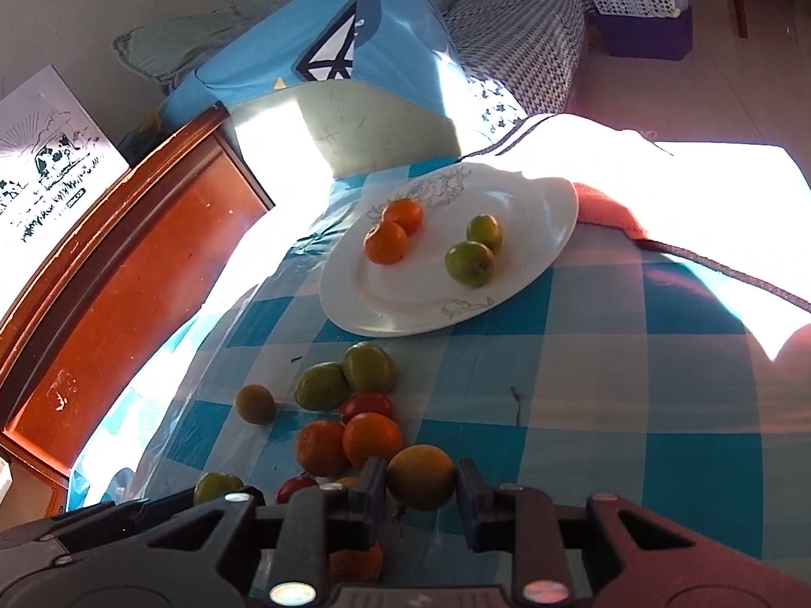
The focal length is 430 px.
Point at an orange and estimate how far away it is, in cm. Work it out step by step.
Position in the image: (373, 438)
Edge pixels: (342, 445), (400, 429)
Span in the image = √((400 − 342)² + (445 − 429)²) = 60 px
True span ≈ 3.0 cm
Depth = focal length × true span / span in the image = 430 × 3.0 / 60 = 21.5 cm
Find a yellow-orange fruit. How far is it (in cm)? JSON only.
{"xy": [422, 476], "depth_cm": 13.2}
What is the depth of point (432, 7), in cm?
31.3
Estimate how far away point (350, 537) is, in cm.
9.3
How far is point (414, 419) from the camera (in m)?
0.23
